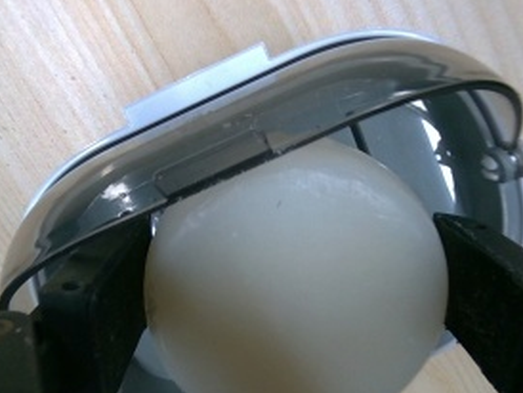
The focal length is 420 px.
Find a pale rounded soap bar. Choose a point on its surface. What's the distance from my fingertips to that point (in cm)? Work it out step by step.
Where the fingertips would meet: pixel (287, 237), depth ≈ 11.2 cm
Pale rounded soap bar: pixel (296, 266), depth ≈ 7.6 cm
Forward = object depth − fingertip depth = 7.6 − 11.2 = -3.6 cm
Right of the fingertips ≈ -0.1 cm
Down from the fingertips ≈ 0.3 cm
Straight-line distance = √(forward² + right² + down²) = √((-3.6)² + (-0.1)² + 0.3²) = 3.6 cm
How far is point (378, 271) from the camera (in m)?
0.078
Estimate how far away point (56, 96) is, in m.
0.138
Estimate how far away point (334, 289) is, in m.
0.077
